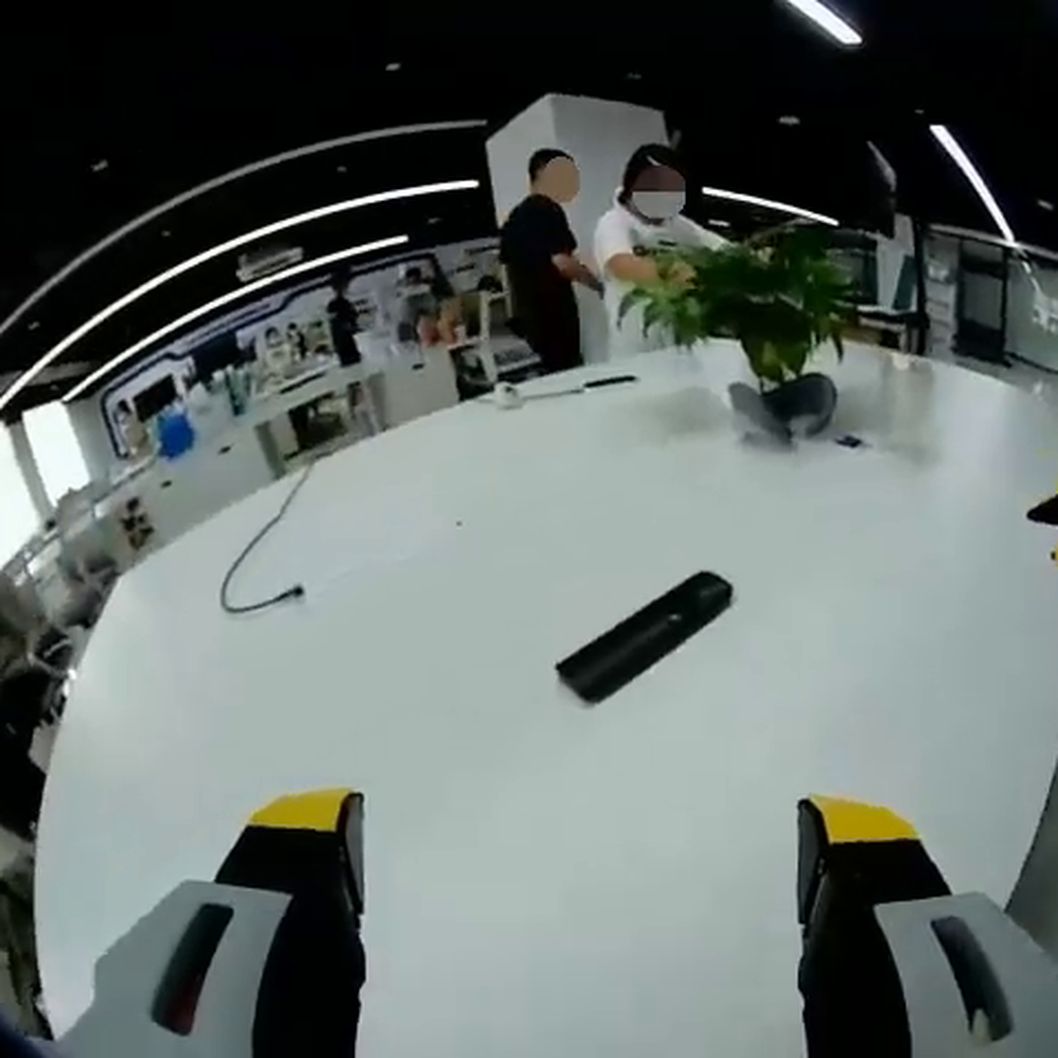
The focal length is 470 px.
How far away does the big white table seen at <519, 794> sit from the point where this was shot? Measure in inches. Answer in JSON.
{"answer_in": 9.8}
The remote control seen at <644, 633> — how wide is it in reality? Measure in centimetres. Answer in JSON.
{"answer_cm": 4.0}
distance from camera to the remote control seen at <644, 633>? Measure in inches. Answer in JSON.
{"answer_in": 13.0}
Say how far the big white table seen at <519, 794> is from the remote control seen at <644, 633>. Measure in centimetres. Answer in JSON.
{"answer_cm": 14.3}
